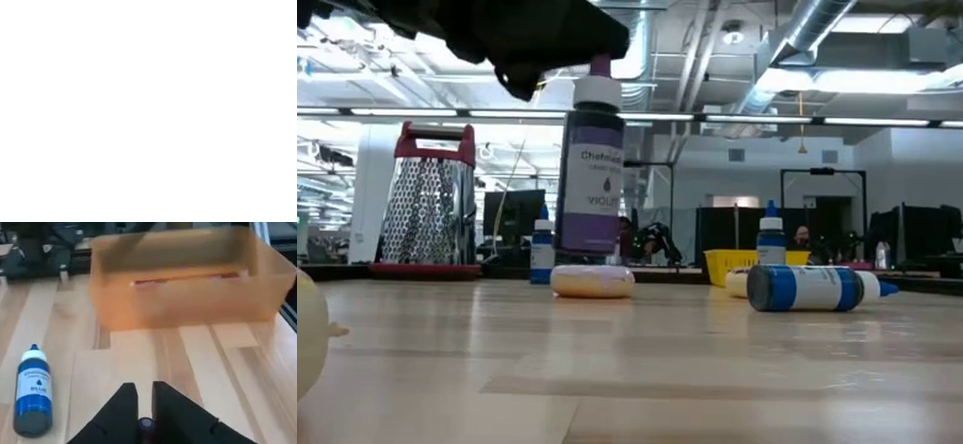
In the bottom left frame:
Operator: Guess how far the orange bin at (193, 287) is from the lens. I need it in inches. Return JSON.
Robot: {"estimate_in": 14.9}
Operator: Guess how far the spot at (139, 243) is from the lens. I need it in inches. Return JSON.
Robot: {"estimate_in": 20.5}
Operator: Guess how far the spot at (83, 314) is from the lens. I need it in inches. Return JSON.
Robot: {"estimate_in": 17.4}
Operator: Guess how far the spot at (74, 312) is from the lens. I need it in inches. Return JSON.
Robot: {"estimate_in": 17.7}
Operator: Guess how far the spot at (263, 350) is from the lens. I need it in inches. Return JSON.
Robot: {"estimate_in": 14.8}
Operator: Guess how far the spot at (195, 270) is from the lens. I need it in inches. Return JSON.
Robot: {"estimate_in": 21.1}
